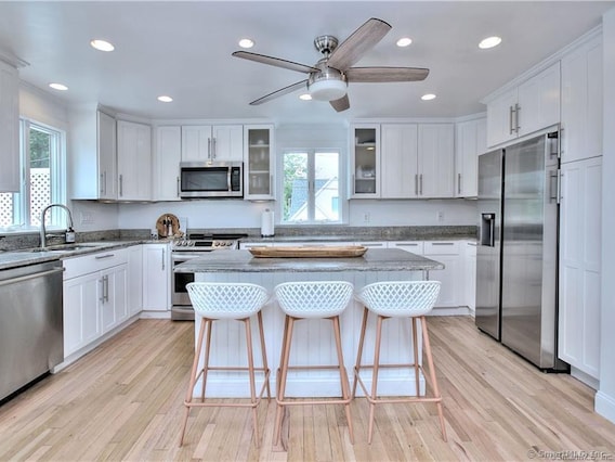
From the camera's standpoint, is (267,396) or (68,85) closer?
(267,396)

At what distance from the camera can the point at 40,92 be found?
3.19 meters

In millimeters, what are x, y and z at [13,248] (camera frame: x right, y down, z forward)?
(-2454, 149, 2824)

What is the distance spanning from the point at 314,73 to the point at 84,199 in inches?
116

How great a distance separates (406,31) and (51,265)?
2893mm

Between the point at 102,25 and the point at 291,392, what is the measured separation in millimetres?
2593

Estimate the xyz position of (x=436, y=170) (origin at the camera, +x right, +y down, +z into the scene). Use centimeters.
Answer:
(158, -74, 434)

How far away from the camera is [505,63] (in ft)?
9.05

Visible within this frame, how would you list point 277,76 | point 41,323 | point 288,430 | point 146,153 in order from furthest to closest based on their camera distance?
point 146,153 → point 277,76 → point 41,323 → point 288,430

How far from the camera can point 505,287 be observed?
3.11m

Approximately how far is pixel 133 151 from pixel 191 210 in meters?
0.99

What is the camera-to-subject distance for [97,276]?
302 centimetres

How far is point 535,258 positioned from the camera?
2.74m

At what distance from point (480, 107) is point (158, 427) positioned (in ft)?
13.6

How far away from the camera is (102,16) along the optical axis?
203 cm

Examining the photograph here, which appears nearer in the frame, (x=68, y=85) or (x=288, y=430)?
(x=288, y=430)

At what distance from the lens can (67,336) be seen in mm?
2607

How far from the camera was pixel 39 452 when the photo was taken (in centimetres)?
168

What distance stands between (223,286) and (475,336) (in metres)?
2.73

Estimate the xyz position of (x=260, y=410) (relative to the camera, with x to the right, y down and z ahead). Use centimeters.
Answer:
(-29, 108, 210)

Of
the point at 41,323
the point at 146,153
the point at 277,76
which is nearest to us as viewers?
the point at 41,323

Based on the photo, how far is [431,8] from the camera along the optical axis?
2013mm

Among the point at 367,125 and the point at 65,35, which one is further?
the point at 367,125
